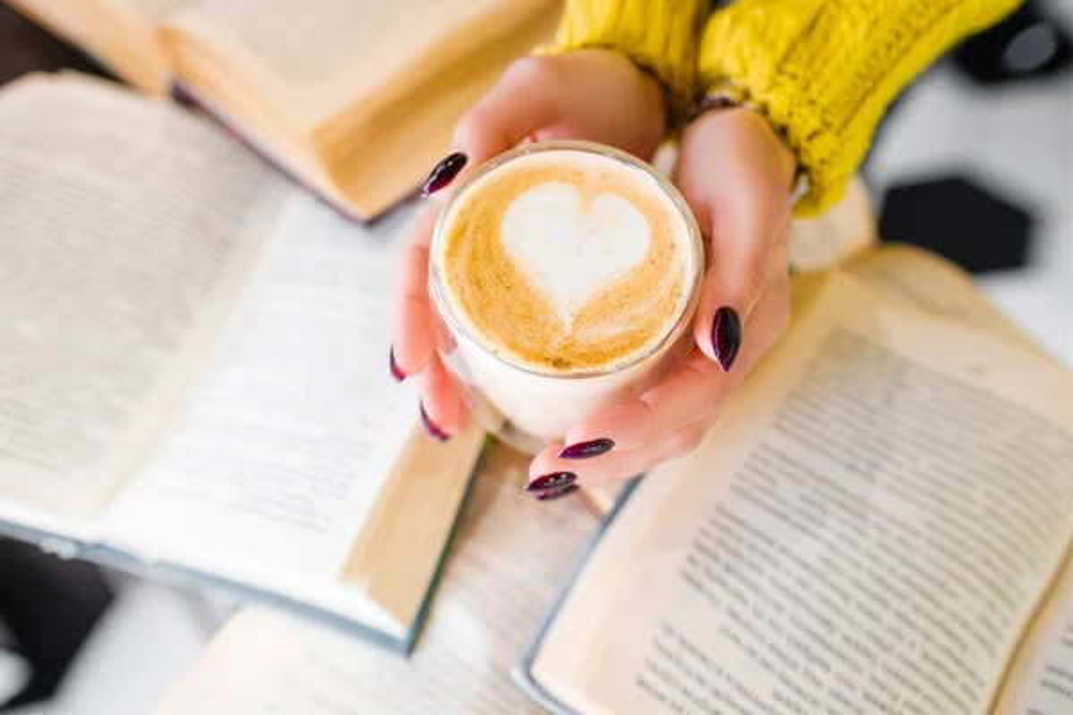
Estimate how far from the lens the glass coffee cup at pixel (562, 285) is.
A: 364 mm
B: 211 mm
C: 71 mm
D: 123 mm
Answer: A: 364 mm
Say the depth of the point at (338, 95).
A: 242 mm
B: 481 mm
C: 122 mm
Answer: B: 481 mm
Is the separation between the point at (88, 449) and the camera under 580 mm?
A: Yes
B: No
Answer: A: Yes
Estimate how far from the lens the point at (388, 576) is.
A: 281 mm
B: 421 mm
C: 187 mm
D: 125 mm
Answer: B: 421 mm
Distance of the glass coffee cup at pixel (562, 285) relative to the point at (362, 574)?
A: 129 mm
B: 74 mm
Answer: A: 129 mm
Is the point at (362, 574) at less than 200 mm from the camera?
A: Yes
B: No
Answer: B: No
